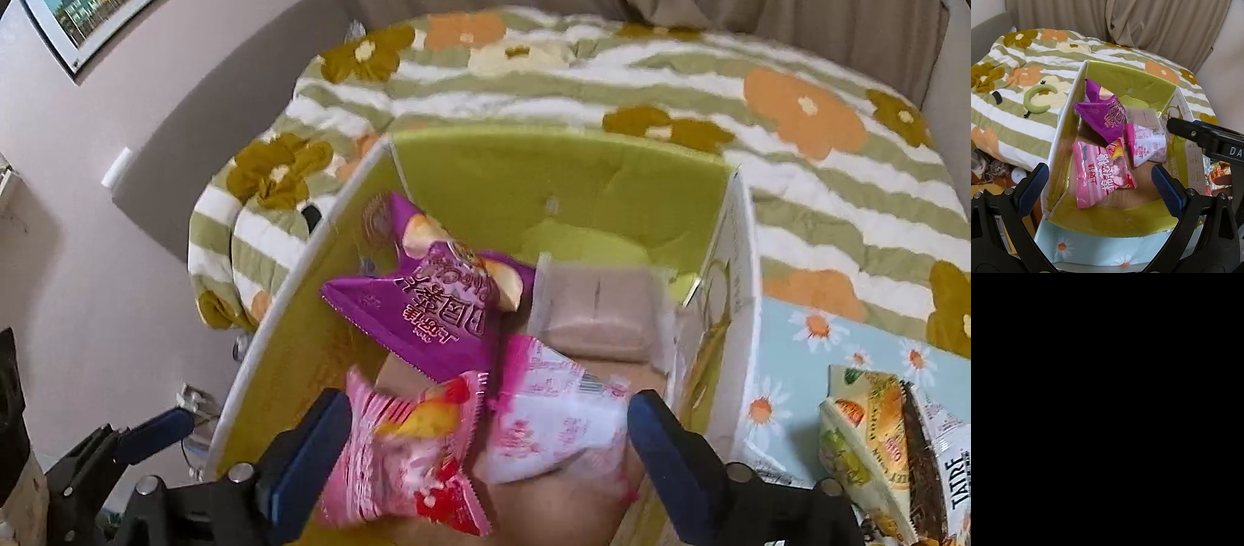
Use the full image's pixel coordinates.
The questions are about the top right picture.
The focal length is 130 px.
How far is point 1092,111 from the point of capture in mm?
227

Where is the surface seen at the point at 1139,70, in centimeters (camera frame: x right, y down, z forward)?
(7.9, -15.6, 27.9)

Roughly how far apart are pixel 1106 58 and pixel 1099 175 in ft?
2.80

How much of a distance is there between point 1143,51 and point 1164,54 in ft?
0.97

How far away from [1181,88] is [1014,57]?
1248 millimetres

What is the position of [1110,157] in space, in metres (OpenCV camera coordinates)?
(0.005, 0.038, 0.241)

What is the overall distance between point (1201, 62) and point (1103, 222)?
1.64m

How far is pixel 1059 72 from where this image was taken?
0.67 m

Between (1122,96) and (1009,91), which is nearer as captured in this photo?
(1122,96)

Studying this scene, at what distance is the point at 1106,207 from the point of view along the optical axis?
239 mm

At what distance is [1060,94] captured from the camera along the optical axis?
59.8cm

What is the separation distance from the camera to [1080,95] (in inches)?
10.25

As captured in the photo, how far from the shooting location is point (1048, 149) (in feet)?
1.60

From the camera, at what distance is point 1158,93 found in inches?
12.66

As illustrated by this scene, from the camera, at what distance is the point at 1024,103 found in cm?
53.1

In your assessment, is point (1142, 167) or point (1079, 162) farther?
point (1142, 167)

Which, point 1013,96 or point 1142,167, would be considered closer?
point 1142,167
